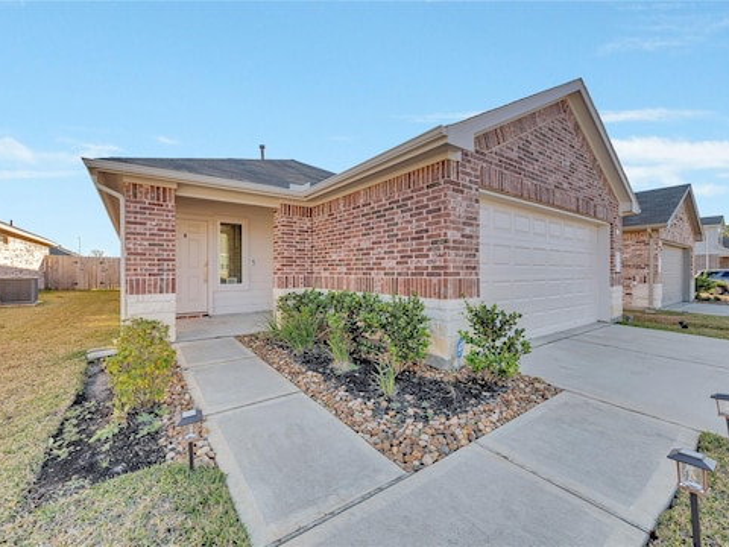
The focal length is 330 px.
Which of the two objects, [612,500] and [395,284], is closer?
[612,500]

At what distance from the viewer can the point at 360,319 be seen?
4494 mm

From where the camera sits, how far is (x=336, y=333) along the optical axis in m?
4.32

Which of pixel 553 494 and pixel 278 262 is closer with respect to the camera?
pixel 553 494

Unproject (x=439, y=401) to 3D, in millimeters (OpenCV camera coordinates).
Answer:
(742, 1278, 3356)

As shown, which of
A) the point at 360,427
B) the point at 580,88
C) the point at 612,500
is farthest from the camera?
the point at 580,88

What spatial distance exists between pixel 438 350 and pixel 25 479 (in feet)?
12.9

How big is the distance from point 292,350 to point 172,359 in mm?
2076

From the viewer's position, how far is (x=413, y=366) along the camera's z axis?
4.36 m

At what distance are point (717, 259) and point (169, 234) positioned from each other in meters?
30.7

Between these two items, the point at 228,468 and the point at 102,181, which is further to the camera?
the point at 102,181

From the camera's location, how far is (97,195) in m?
6.36

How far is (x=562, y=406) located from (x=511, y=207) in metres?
3.21

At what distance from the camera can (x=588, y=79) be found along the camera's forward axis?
660cm

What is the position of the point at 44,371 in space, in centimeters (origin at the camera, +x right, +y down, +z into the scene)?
(-414, 127, 413)

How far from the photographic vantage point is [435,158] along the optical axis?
4.35 m

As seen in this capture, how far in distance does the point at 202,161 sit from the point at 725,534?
30.8 ft

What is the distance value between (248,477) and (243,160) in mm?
9273

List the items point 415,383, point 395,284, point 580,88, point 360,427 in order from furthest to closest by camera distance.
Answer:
1. point 580,88
2. point 395,284
3. point 415,383
4. point 360,427

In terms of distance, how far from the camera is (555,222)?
21.1 feet

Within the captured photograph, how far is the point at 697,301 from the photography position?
13.5m

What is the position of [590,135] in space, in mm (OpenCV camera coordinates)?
(4486, -2749, 6847)

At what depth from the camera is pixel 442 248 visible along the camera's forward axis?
4269mm
